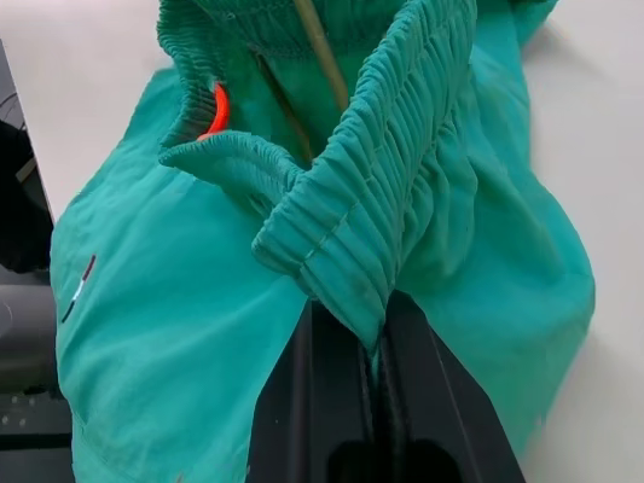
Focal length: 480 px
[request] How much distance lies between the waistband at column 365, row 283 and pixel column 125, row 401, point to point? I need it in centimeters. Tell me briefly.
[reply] Best guess: 12.0 cm.
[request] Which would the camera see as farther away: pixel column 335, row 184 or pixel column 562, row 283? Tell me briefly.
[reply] Pixel column 562, row 283, by depth.
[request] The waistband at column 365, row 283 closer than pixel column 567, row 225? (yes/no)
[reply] yes
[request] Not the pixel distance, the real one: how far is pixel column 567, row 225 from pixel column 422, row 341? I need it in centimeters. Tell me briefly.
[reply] roughly 12.3 cm
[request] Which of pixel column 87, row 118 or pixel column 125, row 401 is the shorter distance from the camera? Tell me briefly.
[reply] Pixel column 125, row 401.
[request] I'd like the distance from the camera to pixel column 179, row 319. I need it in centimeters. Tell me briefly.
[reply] 17.4 cm, roughly.
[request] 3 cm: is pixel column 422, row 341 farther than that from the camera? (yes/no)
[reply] yes
